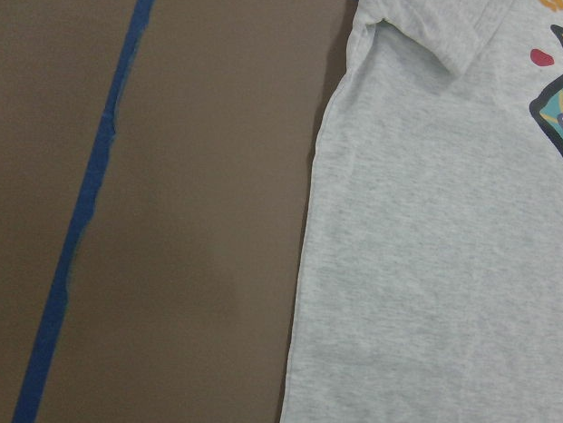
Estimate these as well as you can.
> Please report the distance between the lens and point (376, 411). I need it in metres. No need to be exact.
The camera is 0.24 m from point (376, 411).
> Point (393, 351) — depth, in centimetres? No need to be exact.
Maybe 25 cm.
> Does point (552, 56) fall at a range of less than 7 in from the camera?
No
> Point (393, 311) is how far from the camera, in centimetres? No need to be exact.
The camera is 25 cm from point (393, 311).
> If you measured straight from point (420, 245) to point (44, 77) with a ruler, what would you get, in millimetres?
Around 240 mm.
